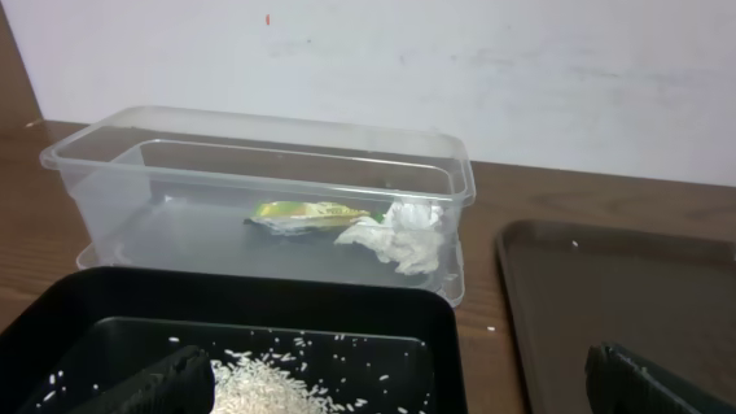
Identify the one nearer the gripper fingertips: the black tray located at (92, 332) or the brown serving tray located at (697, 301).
Go with the black tray.
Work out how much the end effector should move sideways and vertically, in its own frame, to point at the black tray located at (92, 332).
To line the gripper up with the black tray located at (92, 332) in its own frame, it should move 21.7 cm to the left and 13.2 cm down.
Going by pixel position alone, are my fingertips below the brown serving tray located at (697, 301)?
Yes.
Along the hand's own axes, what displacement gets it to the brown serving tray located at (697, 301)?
Go 27.6 cm to the right, 16.6 cm down and 24.0 cm forward.
